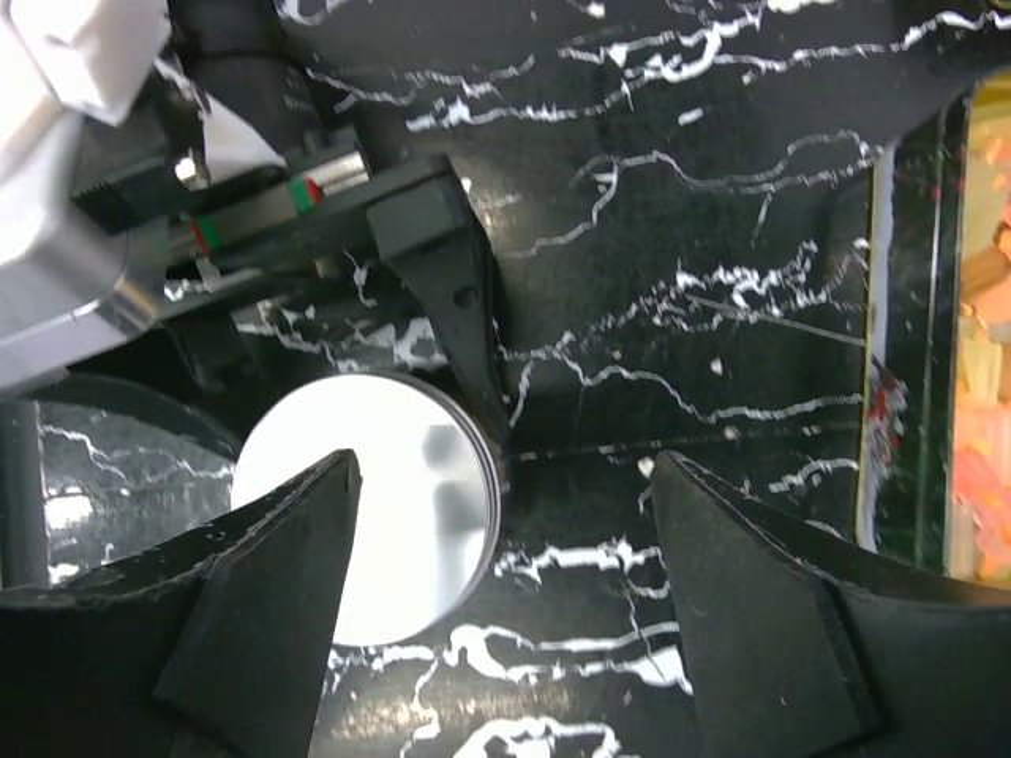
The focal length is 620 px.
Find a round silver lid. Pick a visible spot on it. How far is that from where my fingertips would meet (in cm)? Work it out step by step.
Where the fingertips would meet: at (504, 466), depth ≈ 14.9 cm
Round silver lid: at (427, 532), depth ≈ 18.2 cm
Ahead = object depth - fingertip depth = 18.2 - 14.9 = 3.3 cm
Right of the fingertips ≈ -2.3 cm
Down from the fingertips ≈ 2.4 cm
Straight-line distance = √(ahead² + right² + down²) = √(3.3² + (-2.3)² + 2.4²) = 4.7 cm
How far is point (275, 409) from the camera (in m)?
0.190
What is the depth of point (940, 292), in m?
0.198
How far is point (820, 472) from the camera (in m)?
0.244
